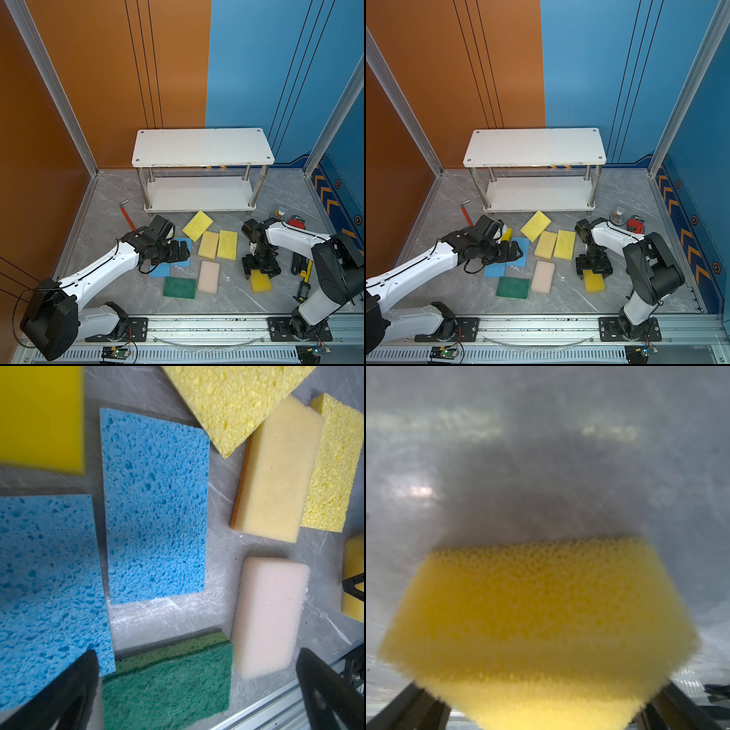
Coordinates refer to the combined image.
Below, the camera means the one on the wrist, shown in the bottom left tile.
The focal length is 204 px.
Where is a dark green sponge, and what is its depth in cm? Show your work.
Position in the image: (170, 681)
Edge pixels: (102, 707), (231, 671)
Apparent size = √((231 − 102)² + (707 − 671)²) = 134 px
Actual size ≈ 11.3 cm
Depth = focal length × actual size / apparent size = 204 × 11.3 / 134 = 17.2 cm
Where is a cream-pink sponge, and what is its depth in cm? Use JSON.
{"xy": [270, 615], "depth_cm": 20.2}
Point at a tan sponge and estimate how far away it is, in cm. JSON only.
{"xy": [277, 473], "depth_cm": 18.0}
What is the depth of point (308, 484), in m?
0.199
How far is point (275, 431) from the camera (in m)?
0.171
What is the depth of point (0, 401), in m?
0.094
